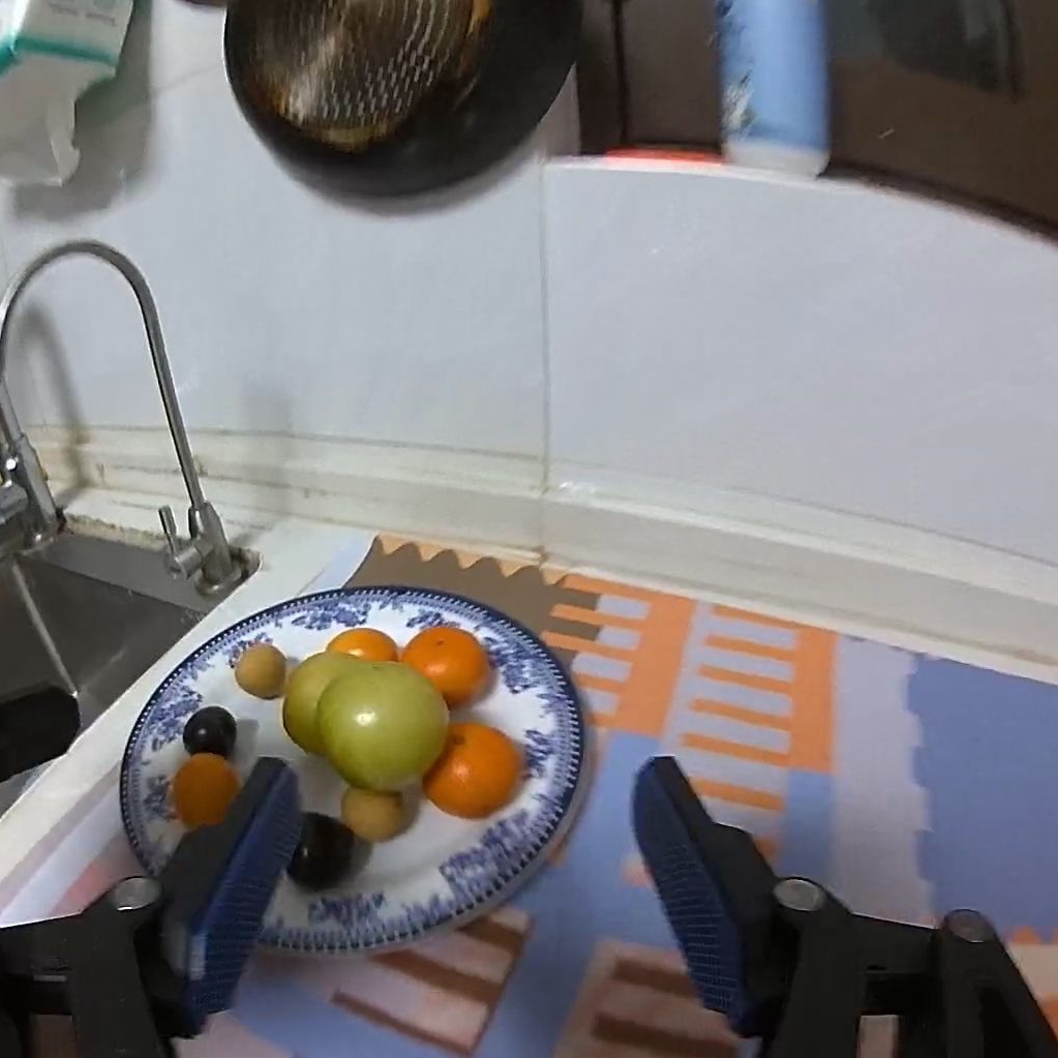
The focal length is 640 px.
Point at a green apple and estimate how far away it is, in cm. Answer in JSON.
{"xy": [384, 721], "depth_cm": 21.8}
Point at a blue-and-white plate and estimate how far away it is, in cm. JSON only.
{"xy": [447, 870], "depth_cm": 22.4}
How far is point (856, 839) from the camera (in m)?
0.220
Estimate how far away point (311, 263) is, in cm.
37.0
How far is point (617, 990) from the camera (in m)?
0.186
